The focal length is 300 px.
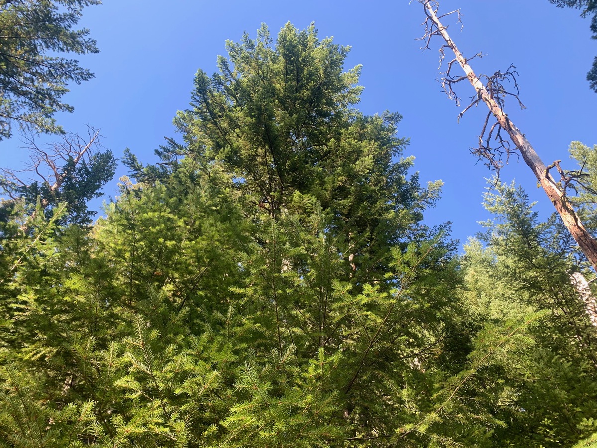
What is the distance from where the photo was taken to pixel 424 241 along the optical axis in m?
3.43

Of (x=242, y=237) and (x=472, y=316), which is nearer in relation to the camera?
(x=242, y=237)

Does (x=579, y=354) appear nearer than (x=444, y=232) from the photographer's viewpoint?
No

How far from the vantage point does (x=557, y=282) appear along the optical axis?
7.64 metres

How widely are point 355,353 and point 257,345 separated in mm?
1489

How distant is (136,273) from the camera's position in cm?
451

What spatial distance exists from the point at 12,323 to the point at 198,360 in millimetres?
2339

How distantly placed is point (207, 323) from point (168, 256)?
72.1 inches

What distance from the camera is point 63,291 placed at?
3.85m

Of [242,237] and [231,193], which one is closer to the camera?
[242,237]

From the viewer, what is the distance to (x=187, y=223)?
5898 millimetres

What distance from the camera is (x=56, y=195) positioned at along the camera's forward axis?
1525 cm

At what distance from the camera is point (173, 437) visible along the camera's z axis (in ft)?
7.22

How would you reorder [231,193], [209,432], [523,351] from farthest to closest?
[231,193] > [523,351] > [209,432]

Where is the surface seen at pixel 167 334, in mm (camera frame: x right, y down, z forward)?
(-1455, 1228, 3393)

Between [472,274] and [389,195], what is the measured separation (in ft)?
55.2

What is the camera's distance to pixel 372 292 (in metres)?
3.37

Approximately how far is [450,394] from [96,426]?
3139 mm

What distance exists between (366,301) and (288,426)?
1518 mm

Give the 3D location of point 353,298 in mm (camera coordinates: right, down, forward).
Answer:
(582, 792, 3223)

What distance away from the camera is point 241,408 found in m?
2.19

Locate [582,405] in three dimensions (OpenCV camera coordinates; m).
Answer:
(4.27, 2.73, 4.59)

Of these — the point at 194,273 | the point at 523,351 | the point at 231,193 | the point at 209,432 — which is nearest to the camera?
the point at 209,432
